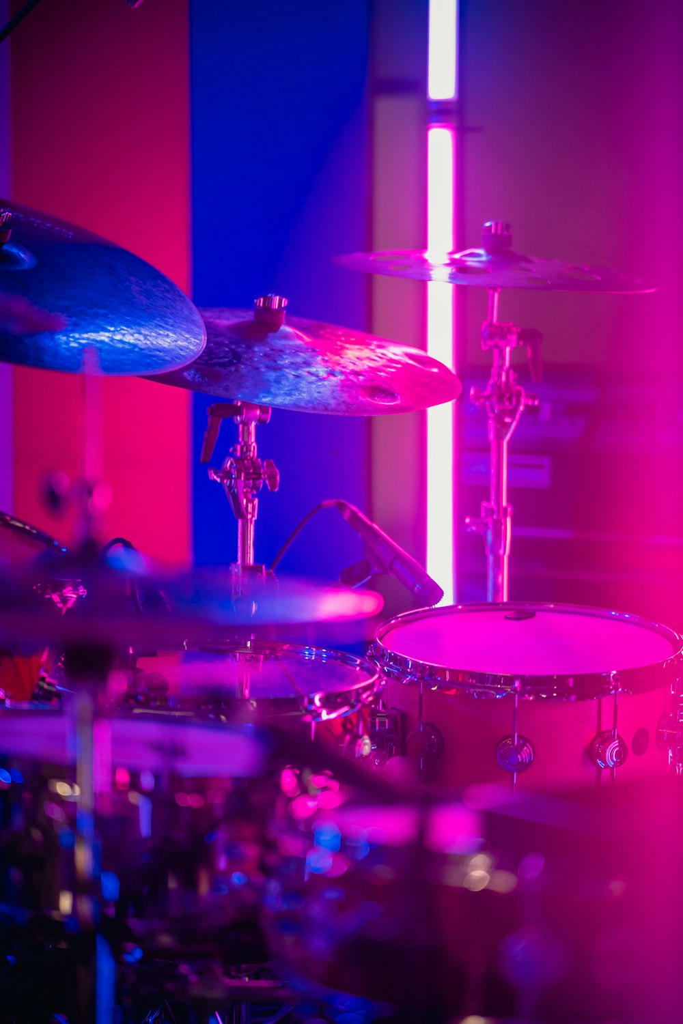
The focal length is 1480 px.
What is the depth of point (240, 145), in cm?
255.7
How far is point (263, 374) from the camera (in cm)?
171.2
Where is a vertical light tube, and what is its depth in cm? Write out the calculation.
Pixel: (447, 358)
Edge pixels: (438, 128), (447, 603)
Apparent size = √((447 - 438)² + (603 - 128)²) = 475 px
Real size ≈ 83.0 cm
Depth = focal length · real size / apparent size = 1480 · 83.0 / 475 = 258.6 cm
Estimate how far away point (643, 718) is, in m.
1.660
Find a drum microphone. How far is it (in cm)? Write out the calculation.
Pixel: (391, 555)
Edge pixels: (335, 500), (437, 602)
Apparent size = √((437 - 335)² + (602 - 500)²) = 144 px
Real size ≈ 16.5 cm
Depth = focal length · real size / apparent size = 1480 · 16.5 / 144 = 169.6 cm
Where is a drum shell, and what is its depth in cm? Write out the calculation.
Pixel: (543, 733)
Edge pixels: (406, 729), (656, 741)
Apparent size = √((656 - 406)² + (741 - 729)²) = 250 px
Real size ≈ 27.7 cm
Depth = focal length · real size / apparent size = 1480 · 27.7 / 250 = 164.0 cm
